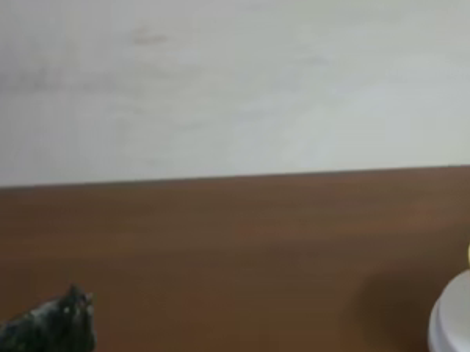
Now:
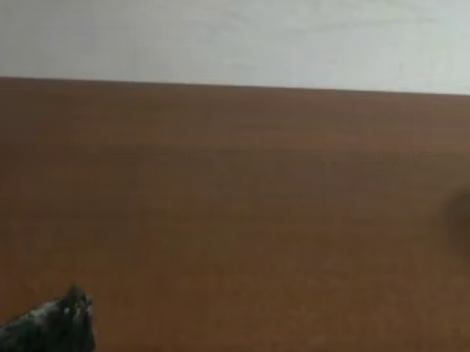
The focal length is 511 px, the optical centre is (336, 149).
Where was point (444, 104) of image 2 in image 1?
[354, 181]
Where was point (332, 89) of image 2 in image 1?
[244, 176]
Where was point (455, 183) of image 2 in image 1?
[365, 269]
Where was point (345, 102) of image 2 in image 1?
[256, 189]
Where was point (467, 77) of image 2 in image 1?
[375, 153]
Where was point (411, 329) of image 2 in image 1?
out of view
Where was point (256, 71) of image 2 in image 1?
[164, 164]
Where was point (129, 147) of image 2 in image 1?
[24, 265]
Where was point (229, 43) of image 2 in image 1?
[133, 139]
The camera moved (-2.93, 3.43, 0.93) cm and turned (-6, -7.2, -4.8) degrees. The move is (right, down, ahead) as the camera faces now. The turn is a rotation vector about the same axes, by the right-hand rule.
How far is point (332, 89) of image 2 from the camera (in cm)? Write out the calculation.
Match in image 1: (244, 176)
Lens distortion: small
Without the rotation = (244, 176) rotated by (6, 7.2, 4.8) degrees = (309, 117)
Parallax in y = 117 − 89 = 28 px
Pixels from centre = 117 − 149 = -32 px
Depth = (focal length × move down − pixels from centre × move ahead) ÷ parallax = (511 × 3.43 − (-32) × 0.93) ÷ 28 = (1752.73 − (-29.76)) ÷ 28 = 1782.49 ÷ 28 = 63.7 cm
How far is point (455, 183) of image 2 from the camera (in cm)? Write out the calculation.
Match in image 1: (365, 269)
Lens distortion: small
Without the rotation = (365, 269) rotated by (6, 7.2, 4.8) degrees = (421, 220)
Parallax in y = 220 − 183 = 37 px
Pixels from centre = 220 − 149 = 71 px
Depth = (focal length × move down − pixels from centre × move ahead) ÷ parallax = (511 × 3.43 − 71 × 0.93) ÷ 37 = (1752.73 − 66.03) ÷ 37 = 1686.7 ÷ 37 = 45.6 cm
